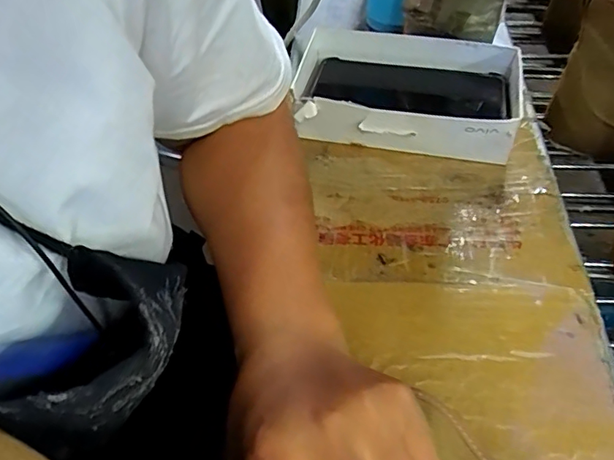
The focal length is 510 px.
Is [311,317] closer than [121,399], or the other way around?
[121,399]

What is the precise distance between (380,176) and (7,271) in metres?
0.29

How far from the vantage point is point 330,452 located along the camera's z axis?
7.25 inches

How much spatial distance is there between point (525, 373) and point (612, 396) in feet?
0.17

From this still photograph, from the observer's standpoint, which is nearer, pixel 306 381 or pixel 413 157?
pixel 306 381

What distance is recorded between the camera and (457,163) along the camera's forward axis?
0.42 meters

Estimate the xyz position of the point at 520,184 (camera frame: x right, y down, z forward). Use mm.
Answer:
(176, -38, 408)

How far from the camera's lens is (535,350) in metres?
0.31

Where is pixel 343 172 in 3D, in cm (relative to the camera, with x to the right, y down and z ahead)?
(3.1, -4.8, 42.6)

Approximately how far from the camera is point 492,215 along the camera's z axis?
1.273 ft

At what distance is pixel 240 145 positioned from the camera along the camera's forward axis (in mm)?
322

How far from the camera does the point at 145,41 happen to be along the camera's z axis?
213 mm

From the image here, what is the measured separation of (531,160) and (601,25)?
12.2 centimetres

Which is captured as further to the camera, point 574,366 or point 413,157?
point 413,157

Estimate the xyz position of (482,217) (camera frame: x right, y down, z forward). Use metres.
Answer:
(0.136, -0.009, 0.387)

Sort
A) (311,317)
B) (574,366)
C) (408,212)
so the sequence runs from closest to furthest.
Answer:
(311,317) → (574,366) → (408,212)

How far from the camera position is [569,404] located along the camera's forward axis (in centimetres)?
28.9

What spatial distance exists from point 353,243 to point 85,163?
0.726 ft

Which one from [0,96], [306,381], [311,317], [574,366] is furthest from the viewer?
[574,366]

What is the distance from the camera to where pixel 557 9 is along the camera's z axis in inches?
22.19

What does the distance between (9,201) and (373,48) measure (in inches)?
14.17

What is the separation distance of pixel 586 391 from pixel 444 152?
214 mm

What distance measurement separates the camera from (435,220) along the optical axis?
1.271 ft
